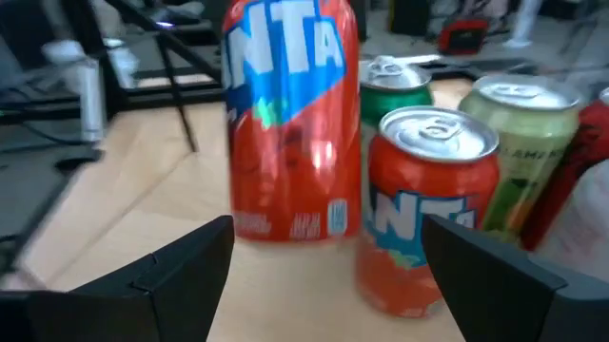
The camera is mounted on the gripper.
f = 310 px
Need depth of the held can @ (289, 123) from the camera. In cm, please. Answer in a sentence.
Along the camera's viewing axis, the held can @ (289, 123) is 13 cm out.
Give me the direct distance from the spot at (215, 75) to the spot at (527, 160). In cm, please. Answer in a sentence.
The straight-line distance between the spot at (215, 75) and the spot at (527, 160) is 54 cm.
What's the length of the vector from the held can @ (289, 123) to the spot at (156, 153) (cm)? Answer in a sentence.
The distance of the held can @ (289, 123) from the spot at (156, 153) is about 39 cm.
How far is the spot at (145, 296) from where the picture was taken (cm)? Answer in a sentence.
From the viewpoint of this photo, the spot at (145, 296) is 6 cm away.
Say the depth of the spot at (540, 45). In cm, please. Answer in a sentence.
From the lens, the spot at (540, 45) is about 366 cm away.
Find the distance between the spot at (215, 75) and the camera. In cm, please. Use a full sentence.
The distance between the camera and the spot at (215, 75) comes out to 59 cm.
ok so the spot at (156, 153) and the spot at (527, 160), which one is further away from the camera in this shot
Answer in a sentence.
Ranking the spot at (156, 153) and the spot at (527, 160) by depth, the farther comes out as the spot at (156, 153).
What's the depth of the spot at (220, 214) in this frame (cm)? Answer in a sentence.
In this image, the depth of the spot at (220, 214) is roughly 29 cm.
